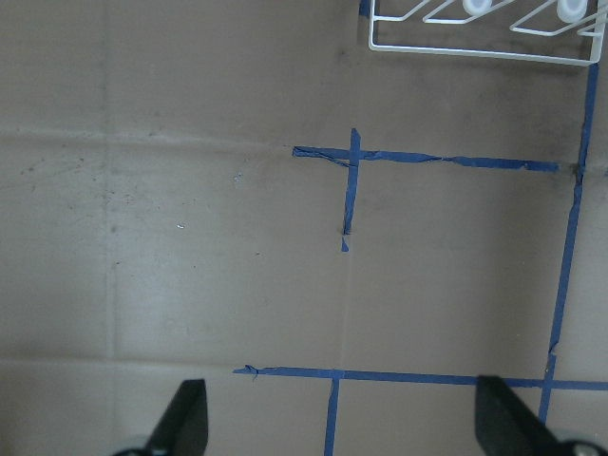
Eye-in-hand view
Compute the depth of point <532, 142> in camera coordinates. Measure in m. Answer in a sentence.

Point <532, 142> lies at roughly 0.457 m from the camera.

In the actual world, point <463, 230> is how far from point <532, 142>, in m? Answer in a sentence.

From point <463, 230> to point <532, 142> it is 0.114 m.

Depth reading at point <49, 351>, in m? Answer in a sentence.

Relative to the camera, point <49, 351> sits at a depth of 0.480 m.

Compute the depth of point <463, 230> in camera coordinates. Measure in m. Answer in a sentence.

Point <463, 230> is at a depth of 0.469 m.

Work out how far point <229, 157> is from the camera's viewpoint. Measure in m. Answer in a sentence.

The image puts point <229, 157> at a depth of 0.453 m.

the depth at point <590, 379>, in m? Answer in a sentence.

From the viewpoint of this photo, point <590, 379> is 0.496 m away.

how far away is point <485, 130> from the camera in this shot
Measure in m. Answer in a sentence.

Point <485, 130> appears at a camera distance of 0.454 m.

